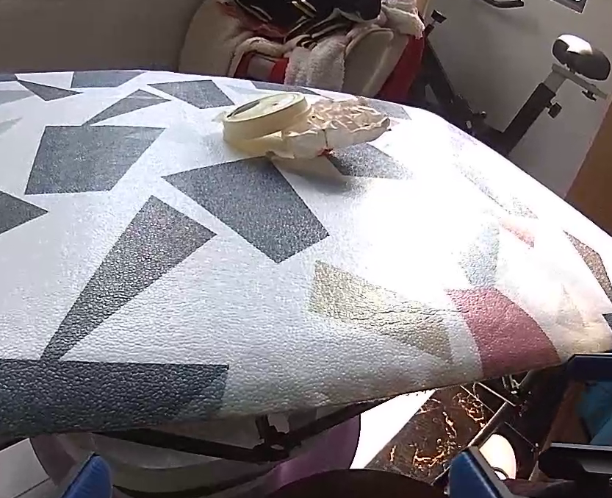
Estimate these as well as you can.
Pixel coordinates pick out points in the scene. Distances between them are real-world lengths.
how far away is the spot at [130, 424] from the spot at [562, 146]
Approx. 61.9 in
The spot at [110, 216] is how far from the camera?
Approx. 10.5 in
Tell me how far into the scene the spot at [130, 424] sits, measured from the camera.
Approx. 6.5 in
Need depth of the spot at [61, 285] from the camera.
Approx. 8.1 in
